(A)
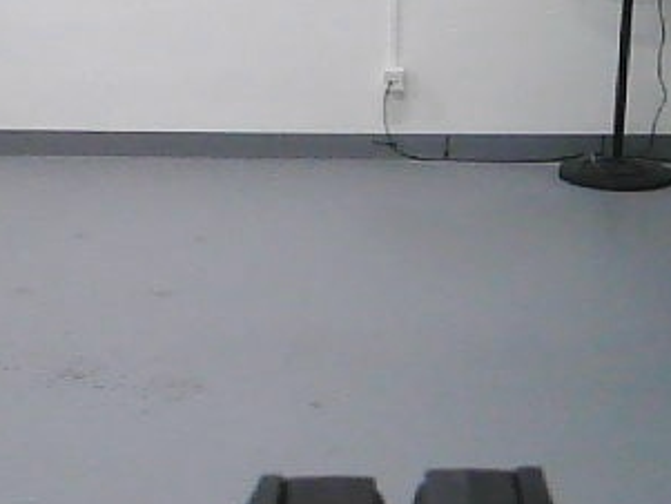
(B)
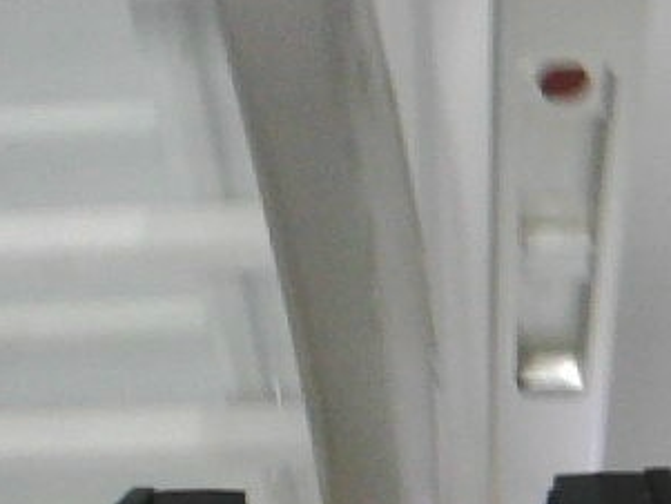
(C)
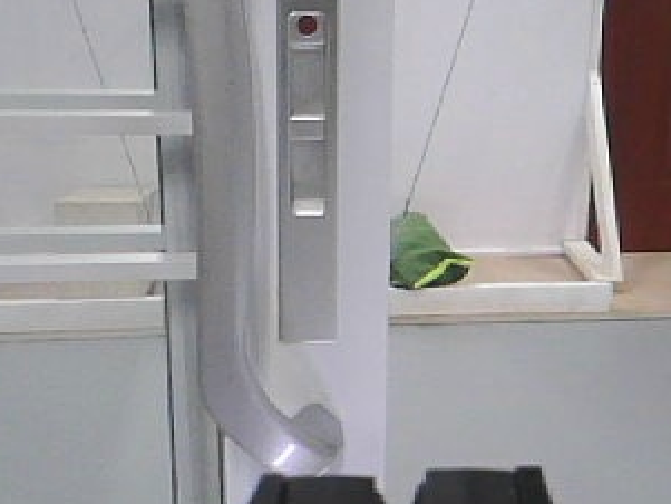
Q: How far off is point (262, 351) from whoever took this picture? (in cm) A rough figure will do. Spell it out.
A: fifty-one centimetres
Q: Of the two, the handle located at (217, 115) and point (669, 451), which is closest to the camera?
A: the handle located at (217, 115)
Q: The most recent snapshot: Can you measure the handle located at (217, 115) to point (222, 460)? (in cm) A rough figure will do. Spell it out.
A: seventeen centimetres
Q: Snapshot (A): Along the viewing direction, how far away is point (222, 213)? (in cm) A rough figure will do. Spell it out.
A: three hundred forty-two centimetres
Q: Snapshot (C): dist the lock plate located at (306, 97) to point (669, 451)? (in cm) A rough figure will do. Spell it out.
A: one hundred eighty-five centimetres
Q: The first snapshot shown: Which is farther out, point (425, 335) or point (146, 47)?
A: point (146, 47)
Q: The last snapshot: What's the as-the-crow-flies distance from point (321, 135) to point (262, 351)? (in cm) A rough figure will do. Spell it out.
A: ten centimetres
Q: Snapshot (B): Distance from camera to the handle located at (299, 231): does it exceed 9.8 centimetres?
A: yes
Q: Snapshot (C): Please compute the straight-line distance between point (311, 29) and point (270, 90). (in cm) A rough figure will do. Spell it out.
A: three centimetres
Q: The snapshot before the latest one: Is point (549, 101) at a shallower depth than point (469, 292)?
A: yes
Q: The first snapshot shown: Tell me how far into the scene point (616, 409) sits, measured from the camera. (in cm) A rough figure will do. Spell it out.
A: two hundred seventeen centimetres
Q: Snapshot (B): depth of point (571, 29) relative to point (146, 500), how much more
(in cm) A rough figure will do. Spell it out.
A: nine centimetres
